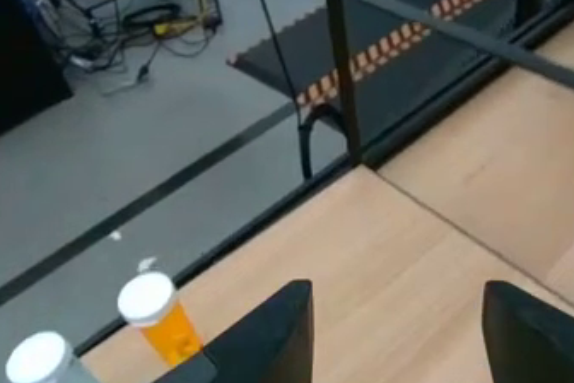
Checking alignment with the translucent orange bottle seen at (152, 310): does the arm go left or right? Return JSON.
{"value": "left"}

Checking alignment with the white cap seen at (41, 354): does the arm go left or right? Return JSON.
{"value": "left"}

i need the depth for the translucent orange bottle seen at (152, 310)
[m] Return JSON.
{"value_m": 0.253}

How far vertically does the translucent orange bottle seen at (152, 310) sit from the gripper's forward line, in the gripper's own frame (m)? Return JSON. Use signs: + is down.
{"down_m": 0.073}

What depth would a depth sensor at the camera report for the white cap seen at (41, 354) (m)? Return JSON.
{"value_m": 0.244}

